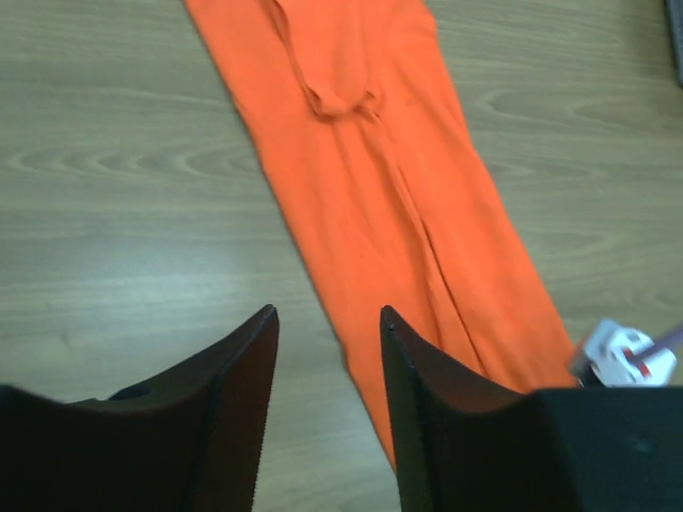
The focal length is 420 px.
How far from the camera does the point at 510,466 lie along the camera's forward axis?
38 mm

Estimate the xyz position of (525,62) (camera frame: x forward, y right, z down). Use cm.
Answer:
(45.0, 19.7, -21.6)

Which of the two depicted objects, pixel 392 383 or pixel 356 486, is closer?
pixel 392 383

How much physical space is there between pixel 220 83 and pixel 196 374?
0.33 metres

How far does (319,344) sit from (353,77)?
0.23 metres

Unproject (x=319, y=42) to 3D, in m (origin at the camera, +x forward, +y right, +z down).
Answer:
(0.362, -0.022, -0.191)

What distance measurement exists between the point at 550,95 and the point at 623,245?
7.18 inches

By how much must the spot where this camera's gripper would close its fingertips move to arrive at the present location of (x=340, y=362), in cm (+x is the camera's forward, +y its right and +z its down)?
(19.4, 0.4, 6.4)

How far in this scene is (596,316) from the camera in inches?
16.70

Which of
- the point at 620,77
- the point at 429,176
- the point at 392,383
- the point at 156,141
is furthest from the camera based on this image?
the point at 620,77

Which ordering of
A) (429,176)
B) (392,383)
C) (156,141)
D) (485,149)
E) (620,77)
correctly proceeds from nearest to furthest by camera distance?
(392,383)
(156,141)
(429,176)
(485,149)
(620,77)

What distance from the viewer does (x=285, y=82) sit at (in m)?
0.36

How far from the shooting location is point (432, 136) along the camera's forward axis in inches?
15.58

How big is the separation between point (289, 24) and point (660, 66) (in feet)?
1.53

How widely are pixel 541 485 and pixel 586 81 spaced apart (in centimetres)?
55.7

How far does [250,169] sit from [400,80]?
0.548 feet

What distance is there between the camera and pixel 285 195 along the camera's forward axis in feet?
1.12

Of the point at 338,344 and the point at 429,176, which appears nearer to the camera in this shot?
the point at 338,344

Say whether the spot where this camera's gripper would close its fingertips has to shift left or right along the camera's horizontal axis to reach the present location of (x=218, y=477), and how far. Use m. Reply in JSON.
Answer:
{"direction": "left", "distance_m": 0.017}

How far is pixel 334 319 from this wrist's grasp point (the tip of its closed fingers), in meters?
0.20

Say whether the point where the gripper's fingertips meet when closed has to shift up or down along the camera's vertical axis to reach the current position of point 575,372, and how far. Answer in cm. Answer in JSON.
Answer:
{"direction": "down", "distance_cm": 5.0}

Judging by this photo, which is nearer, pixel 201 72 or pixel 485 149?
pixel 201 72

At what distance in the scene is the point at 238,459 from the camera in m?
0.09

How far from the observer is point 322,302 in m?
0.35

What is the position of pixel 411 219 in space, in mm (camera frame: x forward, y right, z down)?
(364, 58, -37)

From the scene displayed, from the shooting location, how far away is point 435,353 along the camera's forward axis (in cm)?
9.7

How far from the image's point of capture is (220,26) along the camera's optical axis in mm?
351
